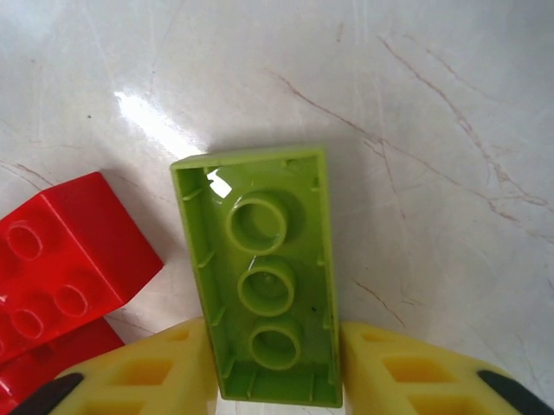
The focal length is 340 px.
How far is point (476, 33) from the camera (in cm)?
6.4
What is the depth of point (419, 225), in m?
0.078
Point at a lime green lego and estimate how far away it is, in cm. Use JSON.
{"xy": [260, 268], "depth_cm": 7.8}
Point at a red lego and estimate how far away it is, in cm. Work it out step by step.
Location: (61, 277)
Endpoints: (28, 200), (86, 323)
Apparent span = √((86 − 28)² + (323 − 200)²) = 136 px
True span ≈ 3.2 cm
Distance from the camera = focal length × true span / apparent span = 340 × 3.2 / 136 = 8.0 cm
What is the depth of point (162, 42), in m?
0.076
